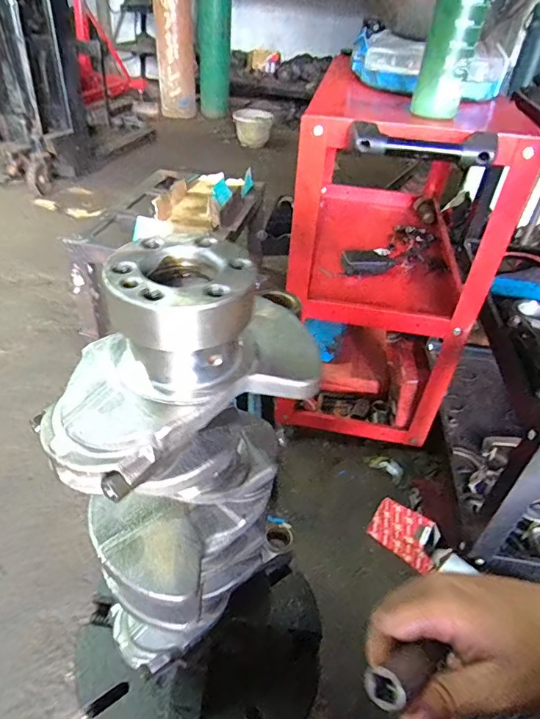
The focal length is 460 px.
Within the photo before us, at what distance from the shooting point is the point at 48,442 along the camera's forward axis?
0.245 m

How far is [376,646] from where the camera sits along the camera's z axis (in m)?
0.277

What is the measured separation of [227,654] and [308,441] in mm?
605

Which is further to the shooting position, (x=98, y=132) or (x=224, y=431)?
(x=98, y=132)

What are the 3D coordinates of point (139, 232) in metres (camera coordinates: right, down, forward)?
(-0.364, -0.351, 1.287)

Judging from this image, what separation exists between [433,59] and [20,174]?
2119mm

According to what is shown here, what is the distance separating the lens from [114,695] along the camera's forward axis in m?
0.509

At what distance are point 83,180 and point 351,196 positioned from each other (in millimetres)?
1551

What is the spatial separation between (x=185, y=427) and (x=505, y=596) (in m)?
0.216

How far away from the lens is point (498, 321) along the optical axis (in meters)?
0.845

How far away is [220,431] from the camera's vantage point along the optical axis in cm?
31.1

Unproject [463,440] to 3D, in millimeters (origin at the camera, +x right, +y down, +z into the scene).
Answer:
(443, 188, 1081)

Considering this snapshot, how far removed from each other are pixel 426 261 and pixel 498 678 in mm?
958

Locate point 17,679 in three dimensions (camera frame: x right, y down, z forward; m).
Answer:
(-0.397, 0.503, 0.701)

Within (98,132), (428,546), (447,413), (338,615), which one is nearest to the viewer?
(338,615)

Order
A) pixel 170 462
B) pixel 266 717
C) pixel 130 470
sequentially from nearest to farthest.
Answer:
pixel 130 470 → pixel 170 462 → pixel 266 717

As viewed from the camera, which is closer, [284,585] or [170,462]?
[170,462]

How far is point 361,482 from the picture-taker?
1.031 metres

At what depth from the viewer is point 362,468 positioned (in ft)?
3.474

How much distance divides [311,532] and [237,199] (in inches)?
38.40

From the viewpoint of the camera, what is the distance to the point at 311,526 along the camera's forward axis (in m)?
0.942

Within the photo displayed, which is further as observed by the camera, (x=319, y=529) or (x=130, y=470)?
(x=319, y=529)

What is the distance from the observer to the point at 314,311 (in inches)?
34.03
